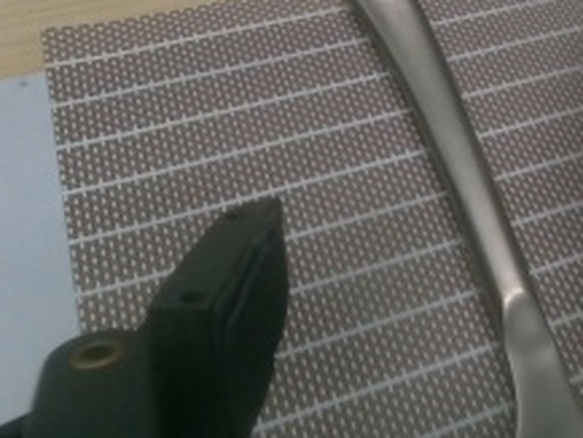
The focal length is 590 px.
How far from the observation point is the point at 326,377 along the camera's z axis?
12.3 cm

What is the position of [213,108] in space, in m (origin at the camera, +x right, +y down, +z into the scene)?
(-0.019, -0.028, 0.152)

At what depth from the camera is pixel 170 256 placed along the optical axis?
13.6cm

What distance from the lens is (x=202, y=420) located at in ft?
0.23

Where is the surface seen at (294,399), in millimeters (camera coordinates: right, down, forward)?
(1, 37, 121)

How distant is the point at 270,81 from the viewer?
15.5 centimetres

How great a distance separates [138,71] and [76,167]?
3.0 centimetres

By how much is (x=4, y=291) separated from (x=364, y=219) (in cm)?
7.9

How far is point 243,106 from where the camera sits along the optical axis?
0.498 ft

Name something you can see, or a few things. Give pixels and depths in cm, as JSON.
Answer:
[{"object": "metal utensil", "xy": [471, 205], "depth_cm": 13.6}]

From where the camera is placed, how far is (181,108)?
15.2 cm

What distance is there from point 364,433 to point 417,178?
0.199ft

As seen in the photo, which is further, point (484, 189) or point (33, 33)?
point (33, 33)

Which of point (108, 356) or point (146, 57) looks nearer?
point (108, 356)

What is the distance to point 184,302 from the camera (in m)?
0.07

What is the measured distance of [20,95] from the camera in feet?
0.51

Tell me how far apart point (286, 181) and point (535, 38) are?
0.08 m

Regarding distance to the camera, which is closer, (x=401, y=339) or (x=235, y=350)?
(x=235, y=350)
